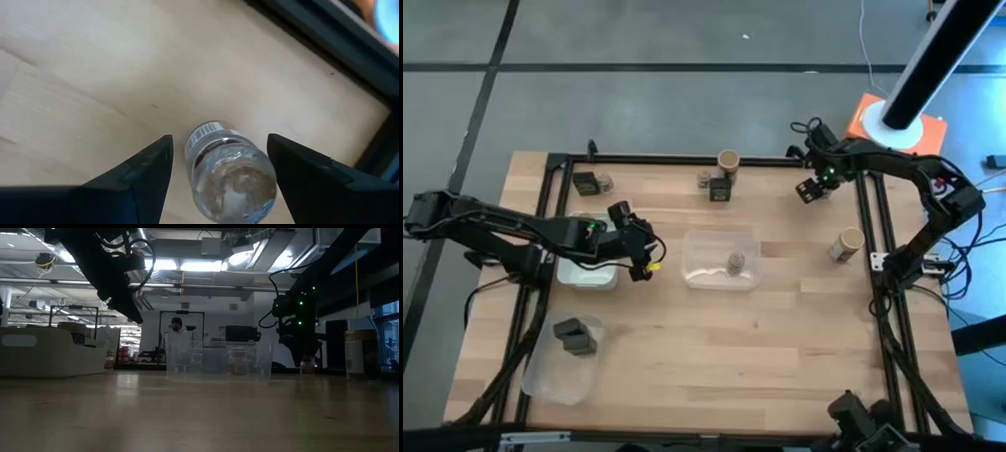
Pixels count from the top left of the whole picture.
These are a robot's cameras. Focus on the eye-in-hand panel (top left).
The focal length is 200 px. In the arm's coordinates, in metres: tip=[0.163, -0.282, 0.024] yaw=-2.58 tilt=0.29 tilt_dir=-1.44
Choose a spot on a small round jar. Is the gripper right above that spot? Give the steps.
Small round jar: at (230, 177)
Spot straight below the gripper: (219, 146)
Offset right in the image ≈ -0.001 m
Offset up in the image ≈ -0.007 m
Image right, in the arm's axes = (cos(yaw), sin(yaw)) = (cos(-2.58), sin(-2.58)) = (-0.846, -0.533)
Image up, in the arm's axes = (-sin(yaw), cos(yaw)) = (0.533, -0.846)
Move = offset right × image right + offset up × image up = -0.001 × (-0.846, -0.533) + (-0.007) × (0.533, -0.846) = (-0.003, 0.006) m
Target = tip + move = (0.163, -0.282) + (-0.003, 0.006) = (0.160, -0.276) m
Distance to move = √((-0.003)² + 0.006²) = 0.007 m
Lined up (within 0.02 m)? 0.007 < 0.02, so yes
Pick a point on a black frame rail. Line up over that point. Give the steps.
Black frame rail: at (349, 43)
Spot straight below the gripper: (219, 146)
Offset right in the image ≈ 0.089 m
Offset up in the image ≈ 0.060 m
Image right, in the arm's axes = (cos(yaw), sin(yaw)) = (cos(-2.58), sin(-2.58)) = (-0.846, -0.533)
Image up, in the arm's axes = (-sin(yaw), cos(yaw)) = (0.533, -0.846)
Move = offset right × image right + offset up × image up = 0.089 × (-0.846, -0.533) + 0.060 × (0.533, -0.846) = (-0.043, -0.098) m
Target = tip + move = (0.163, -0.282) + (-0.043, -0.098) = (0.120, -0.380) m
Distance to move = √((-0.043)² + (-0.098)²) = 0.107 m
Lined up before moving (within 0.02 m)? 0.107 ≥ 0.02, so no
